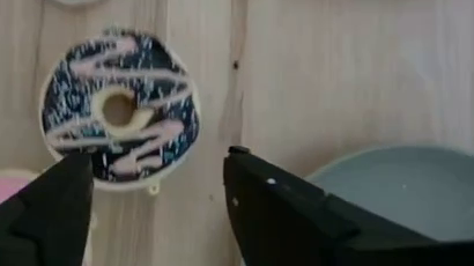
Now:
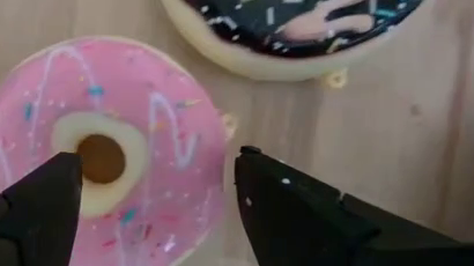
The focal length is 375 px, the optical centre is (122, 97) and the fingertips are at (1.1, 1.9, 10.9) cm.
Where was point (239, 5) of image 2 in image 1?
[87, 153]
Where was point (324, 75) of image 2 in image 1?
[146, 186]
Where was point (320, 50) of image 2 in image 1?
[135, 178]
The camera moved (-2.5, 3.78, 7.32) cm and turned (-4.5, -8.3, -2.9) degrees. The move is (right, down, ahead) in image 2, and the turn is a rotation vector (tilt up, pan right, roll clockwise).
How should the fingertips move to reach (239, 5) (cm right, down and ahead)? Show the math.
In image 1: (87, 153)
Lens distortion: small
With the camera's turn undone = (87, 153) rotated by (4.5, 8.3, 2.9) degrees = (139, 123)
Shift in y = 123 - 5 = 118 px
Pixels from centre = 123 - 97 = 26 px
Depth = (focal length × move down - pixels from centre × move ahead) / shift = (375 × 3.78 - 26 × 7.32) / 118 = (1417.5 - 190.32) / 118 = 1227.18 / 118 = 10.4 cm
Right of the camera = (x - centre x) × depth / focal length = (239 - 122) × 10.4 / 375 = 3.2 cm
Down from the camera = (y - centre y) × depth / focal length = (5 - 97) × 10.4 / 375 = -2.6 cm
From the fingertips = (right, down, depth) - fingertips = (3.2, -2.6, 10.4) - (1.1, 1.9, 10.9) = (2.1, -4.5, -0.5) cm
If I closed now, would that point be between the fingertips? no
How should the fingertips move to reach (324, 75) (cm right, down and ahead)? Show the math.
In image 1: (146, 186)
Lens distortion: small
With the camera's turn undone = (146, 186) rotated by (4.5, 8.3, 2.9) degrees = (197, 159)
Shift in x = 197 - 324 = -127 px
Pixels from centre = 197 - 122 = 75 px
Depth = (focal length × move right - pixels from centre × move ahead) / shift = (375 × (-2.5) - 75 × 7.32) / (-127) = (-937.5 - 549) / (-127) = -1486.5 / (-127) = 11.7 cm
Right of the camera = (x - centre x) × depth / focal length = (324 - 122) × 11.7 / 375 = 6.3 cm
Down from the camera = (y - centre y) × depth / focal length = (75 - 97) × 11.7 / 375 = -0.7 cm
From the fingertips = (right, down, depth) - fingertips = (6.3, -0.7, 11.7) - (1.1, 1.9, 10.9) = (5.2, -2.6, 0.8) cm
If I closed now, would that point be between the fingertips? no
